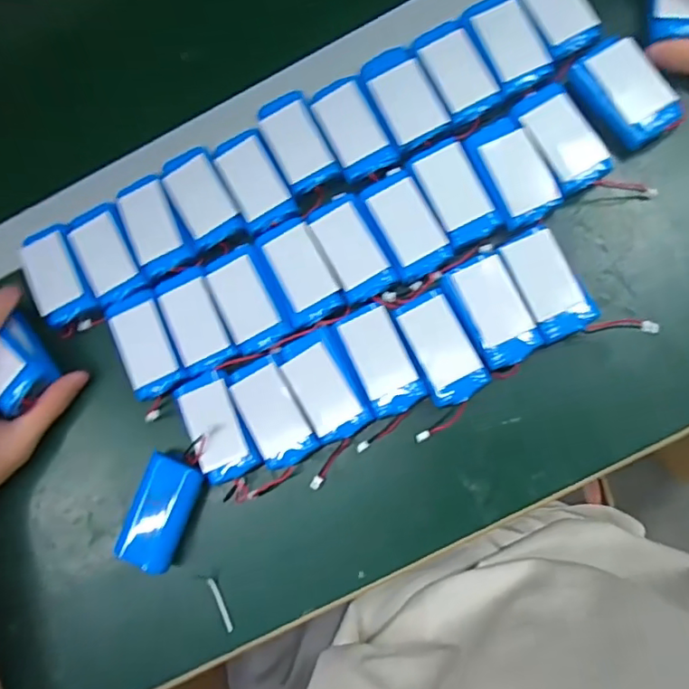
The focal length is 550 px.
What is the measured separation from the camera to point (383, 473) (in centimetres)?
34.6

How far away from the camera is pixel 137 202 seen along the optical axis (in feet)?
1.216

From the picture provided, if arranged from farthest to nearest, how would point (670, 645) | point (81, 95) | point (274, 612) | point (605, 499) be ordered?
1. point (605, 499)
2. point (81, 95)
3. point (274, 612)
4. point (670, 645)

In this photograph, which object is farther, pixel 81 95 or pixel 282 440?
pixel 81 95

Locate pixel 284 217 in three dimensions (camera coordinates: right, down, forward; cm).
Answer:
(-3.9, -8.3, 36.1)

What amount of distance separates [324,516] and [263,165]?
0.229 meters

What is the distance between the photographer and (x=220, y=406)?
344 mm

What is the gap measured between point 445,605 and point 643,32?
0.420m

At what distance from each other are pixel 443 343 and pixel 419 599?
0.229 meters

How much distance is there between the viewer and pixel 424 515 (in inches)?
13.41

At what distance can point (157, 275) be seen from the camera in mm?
363

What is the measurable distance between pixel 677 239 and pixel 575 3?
0.163m

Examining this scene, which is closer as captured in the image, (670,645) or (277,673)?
(670,645)

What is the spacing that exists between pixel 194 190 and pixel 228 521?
217 millimetres

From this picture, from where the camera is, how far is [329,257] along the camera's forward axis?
348 mm

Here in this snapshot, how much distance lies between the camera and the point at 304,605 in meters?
0.342

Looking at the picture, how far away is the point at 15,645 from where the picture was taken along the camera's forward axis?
0.359 m

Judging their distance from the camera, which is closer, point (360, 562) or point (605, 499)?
point (360, 562)

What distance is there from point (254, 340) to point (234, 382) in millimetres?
30

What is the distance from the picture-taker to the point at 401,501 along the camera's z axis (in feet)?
1.126

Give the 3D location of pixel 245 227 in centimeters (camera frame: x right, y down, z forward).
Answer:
(-6.5, -7.7, 36.5)

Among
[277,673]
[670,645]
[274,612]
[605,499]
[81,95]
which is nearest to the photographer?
[670,645]

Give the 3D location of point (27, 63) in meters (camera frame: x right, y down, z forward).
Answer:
(-0.385, -0.341, 0.672)
